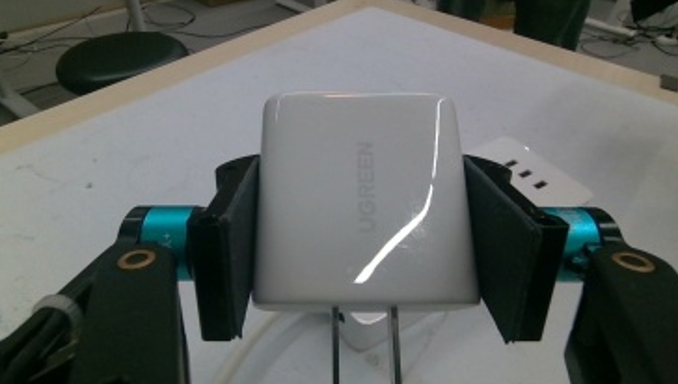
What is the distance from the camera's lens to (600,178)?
37.0 cm

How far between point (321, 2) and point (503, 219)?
8.038 ft

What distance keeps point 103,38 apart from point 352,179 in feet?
3.914

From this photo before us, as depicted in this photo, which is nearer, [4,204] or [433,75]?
[4,204]

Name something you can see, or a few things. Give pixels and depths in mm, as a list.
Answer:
- white charger (360,205): 93 mm

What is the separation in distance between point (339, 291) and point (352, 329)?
0.489 ft

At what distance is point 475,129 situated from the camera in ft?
1.354

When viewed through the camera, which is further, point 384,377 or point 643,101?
point 643,101

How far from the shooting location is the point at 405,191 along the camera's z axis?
0.095m

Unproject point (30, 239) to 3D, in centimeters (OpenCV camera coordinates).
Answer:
(-21.7, 3.3, 27.4)

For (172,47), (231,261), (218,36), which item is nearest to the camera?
(231,261)

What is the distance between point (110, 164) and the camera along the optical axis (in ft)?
1.102

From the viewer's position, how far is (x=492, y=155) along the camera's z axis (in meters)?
0.333

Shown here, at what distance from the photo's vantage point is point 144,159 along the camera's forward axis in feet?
1.129

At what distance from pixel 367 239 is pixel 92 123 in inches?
15.06

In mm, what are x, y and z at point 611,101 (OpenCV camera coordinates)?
(315, -105, 474)

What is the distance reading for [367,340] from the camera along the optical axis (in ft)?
0.754

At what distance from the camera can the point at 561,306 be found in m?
0.269
